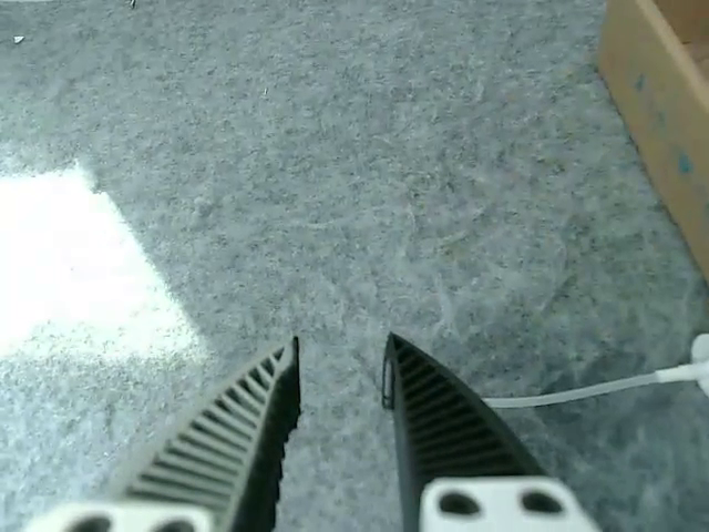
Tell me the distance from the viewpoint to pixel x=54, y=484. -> 199 mm
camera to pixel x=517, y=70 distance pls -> 257 mm
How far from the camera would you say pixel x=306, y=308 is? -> 213 mm
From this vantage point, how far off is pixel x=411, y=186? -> 234 mm
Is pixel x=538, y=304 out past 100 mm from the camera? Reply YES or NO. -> YES
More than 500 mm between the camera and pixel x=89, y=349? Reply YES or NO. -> NO
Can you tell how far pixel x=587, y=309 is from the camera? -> 188 mm
